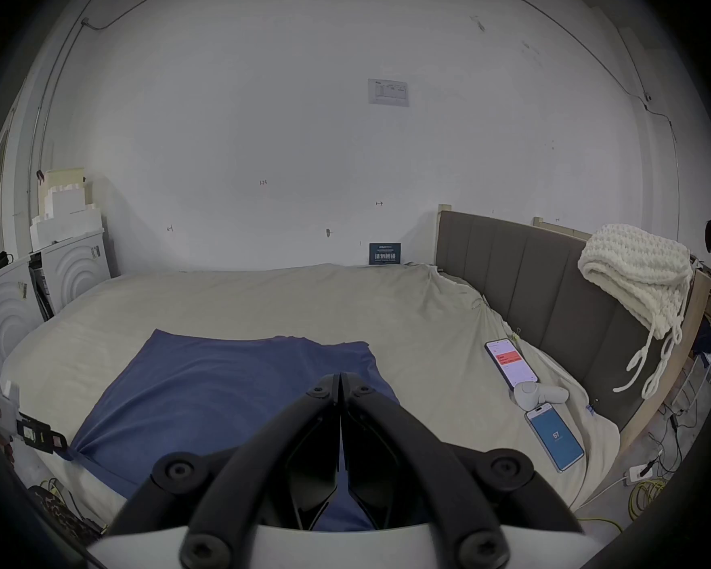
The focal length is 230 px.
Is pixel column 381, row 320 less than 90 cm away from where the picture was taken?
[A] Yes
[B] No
A
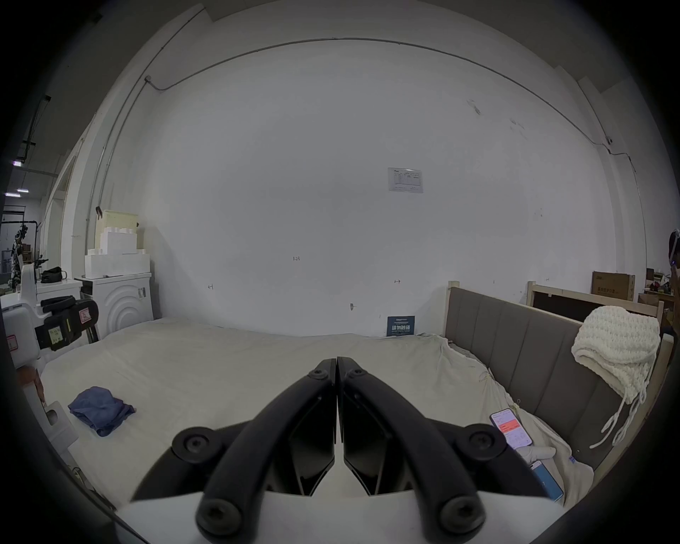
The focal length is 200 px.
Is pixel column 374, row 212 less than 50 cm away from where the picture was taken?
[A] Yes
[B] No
B
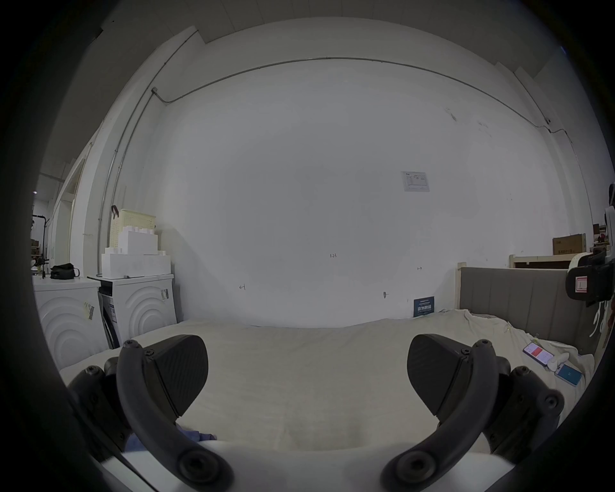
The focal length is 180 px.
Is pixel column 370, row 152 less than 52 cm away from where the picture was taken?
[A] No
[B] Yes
A
